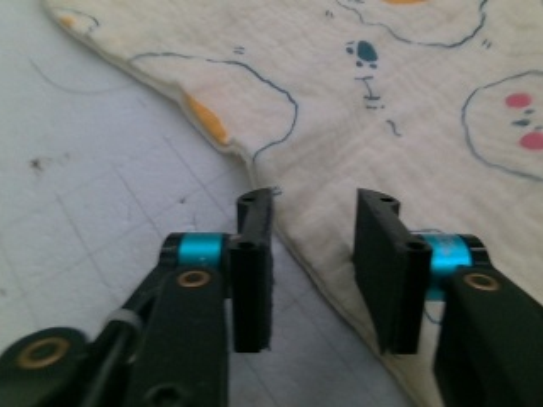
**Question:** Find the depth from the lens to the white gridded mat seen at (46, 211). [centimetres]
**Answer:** Looks like 11.9 cm.

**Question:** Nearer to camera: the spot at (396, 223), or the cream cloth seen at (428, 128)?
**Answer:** The spot at (396, 223) is closer to the camera.

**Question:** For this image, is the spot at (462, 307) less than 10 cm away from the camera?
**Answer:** Yes

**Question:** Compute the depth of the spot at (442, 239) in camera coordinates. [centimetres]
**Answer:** The depth is 7.9 cm.

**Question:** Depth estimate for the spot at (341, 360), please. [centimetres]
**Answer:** Roughly 9.9 cm from the viewpoint.

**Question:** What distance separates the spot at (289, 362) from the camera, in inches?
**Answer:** I'd estimate 3.9 in.

